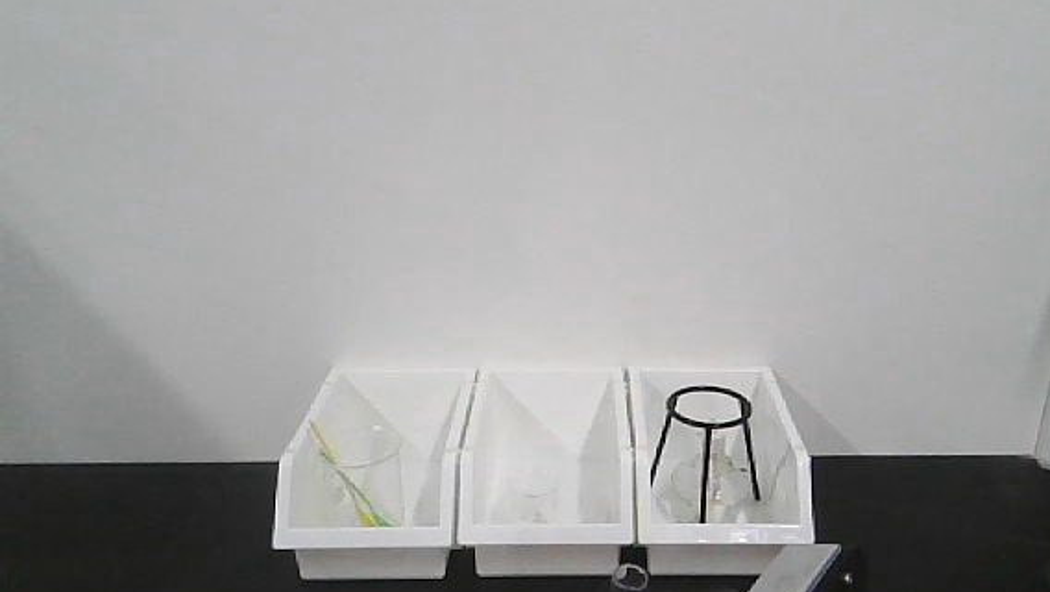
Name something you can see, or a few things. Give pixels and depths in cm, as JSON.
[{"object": "black wire tripod stand", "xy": [673, 415], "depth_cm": 98.1}, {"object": "yellow green stirring rod", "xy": [366, 509], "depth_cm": 90.1}, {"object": "clear flask in right bin", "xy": [679, 493], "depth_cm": 94.1}]
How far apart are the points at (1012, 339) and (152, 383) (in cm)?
93.0
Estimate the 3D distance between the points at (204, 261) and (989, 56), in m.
0.799
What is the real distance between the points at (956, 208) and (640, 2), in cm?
37.9
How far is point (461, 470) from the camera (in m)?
0.806
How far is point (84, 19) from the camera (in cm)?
82.6
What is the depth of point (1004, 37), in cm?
85.1
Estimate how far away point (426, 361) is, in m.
0.971
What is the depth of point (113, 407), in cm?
99.5
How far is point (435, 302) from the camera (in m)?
0.946
